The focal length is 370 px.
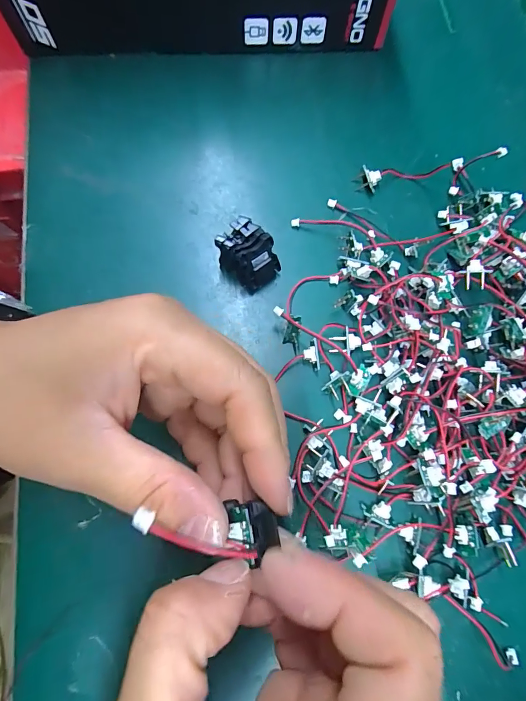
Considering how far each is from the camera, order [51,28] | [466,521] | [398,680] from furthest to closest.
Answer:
[51,28], [466,521], [398,680]

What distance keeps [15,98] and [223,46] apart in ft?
2.569

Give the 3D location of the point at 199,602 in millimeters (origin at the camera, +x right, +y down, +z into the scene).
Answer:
(-17, 67, 99)

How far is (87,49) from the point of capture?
242mm

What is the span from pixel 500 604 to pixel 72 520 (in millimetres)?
195

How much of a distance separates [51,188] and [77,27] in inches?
4.29

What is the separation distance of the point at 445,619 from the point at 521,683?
3.7 centimetres

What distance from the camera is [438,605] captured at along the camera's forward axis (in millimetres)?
166

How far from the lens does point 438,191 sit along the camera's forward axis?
0.729 ft

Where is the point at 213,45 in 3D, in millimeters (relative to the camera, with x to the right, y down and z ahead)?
(-33, -204, 247)

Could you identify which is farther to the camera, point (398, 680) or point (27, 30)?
point (27, 30)

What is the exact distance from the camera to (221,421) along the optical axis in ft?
0.467

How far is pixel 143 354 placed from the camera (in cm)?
11.1

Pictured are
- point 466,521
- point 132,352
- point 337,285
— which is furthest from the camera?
point 337,285

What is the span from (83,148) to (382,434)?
23.5 centimetres

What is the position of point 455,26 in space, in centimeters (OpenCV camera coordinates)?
(13.9, -23.3, 26.7)

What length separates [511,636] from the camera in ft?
0.529

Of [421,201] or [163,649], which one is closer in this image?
[163,649]

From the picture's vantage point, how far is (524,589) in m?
0.167

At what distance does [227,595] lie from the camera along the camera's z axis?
103 millimetres

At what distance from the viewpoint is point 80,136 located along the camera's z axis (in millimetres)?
223

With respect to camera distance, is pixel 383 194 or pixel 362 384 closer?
pixel 362 384

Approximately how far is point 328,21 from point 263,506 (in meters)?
0.289
